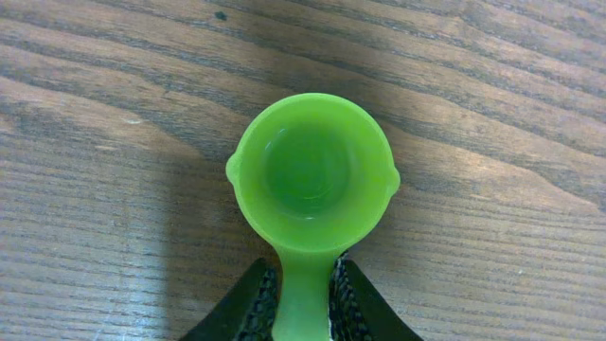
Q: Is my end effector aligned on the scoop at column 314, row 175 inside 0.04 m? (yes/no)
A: yes
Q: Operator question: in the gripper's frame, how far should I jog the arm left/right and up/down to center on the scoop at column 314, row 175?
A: 0.2 in to the right, 1.1 in up
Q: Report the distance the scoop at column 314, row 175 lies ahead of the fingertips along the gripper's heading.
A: 0.6 in
